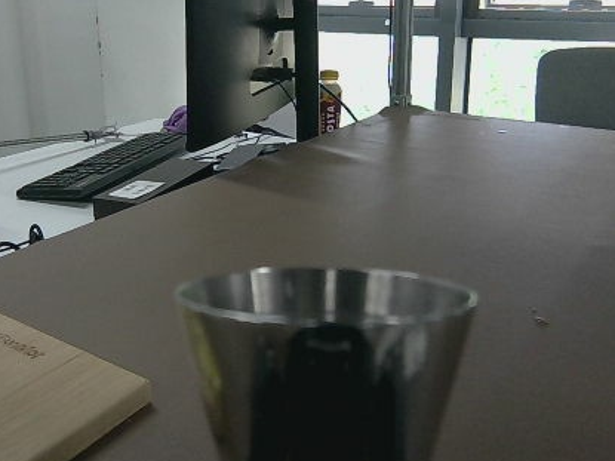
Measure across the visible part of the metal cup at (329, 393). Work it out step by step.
True span ~ 3.6 cm
Endpoints: (202, 393), (448, 393)
Span in the image = 448 - 202 = 246 px
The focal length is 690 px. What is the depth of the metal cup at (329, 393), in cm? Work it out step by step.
Depth = focal length * true span / span in the image = 690 * 3.6 / 246 = 10.1 cm
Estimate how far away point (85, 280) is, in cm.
64.7
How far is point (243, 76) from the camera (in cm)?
109.2
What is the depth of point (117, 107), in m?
2.494
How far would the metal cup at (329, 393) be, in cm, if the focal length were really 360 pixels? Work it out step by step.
Depth = focal length * true span / span in the image = 360 * 3.6 / 246 = 5.3 cm
